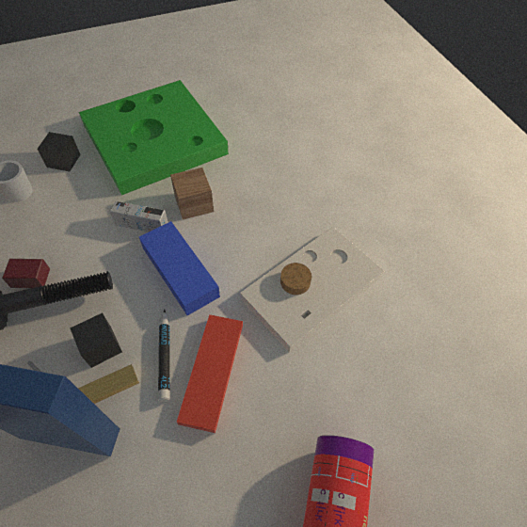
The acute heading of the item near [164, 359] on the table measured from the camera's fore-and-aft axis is 9°.
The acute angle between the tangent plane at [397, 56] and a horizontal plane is 0°.
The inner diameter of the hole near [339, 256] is 0.019 metres.
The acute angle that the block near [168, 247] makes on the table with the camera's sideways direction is 55°.
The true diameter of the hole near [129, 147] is 0.018 metres.
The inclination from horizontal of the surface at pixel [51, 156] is 89°.
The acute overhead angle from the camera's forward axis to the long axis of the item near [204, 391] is 10°.
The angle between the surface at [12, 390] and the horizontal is 0°.
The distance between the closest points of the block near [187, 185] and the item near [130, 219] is 0.017 metres.
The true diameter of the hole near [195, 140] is 0.019 metres.
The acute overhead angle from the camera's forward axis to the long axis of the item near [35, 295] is 72°.
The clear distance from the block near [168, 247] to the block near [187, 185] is 0.021 metres.
